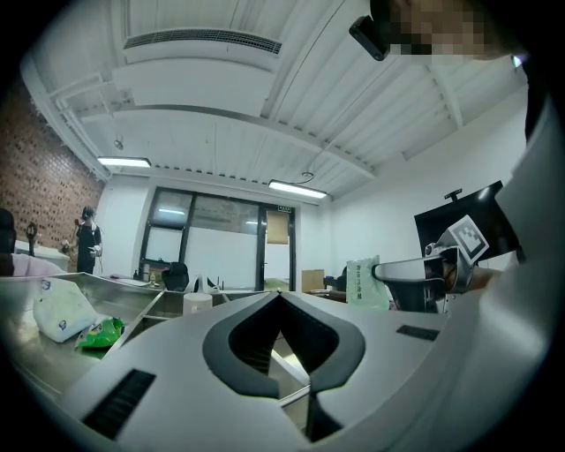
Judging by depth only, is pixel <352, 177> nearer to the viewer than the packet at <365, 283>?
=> no
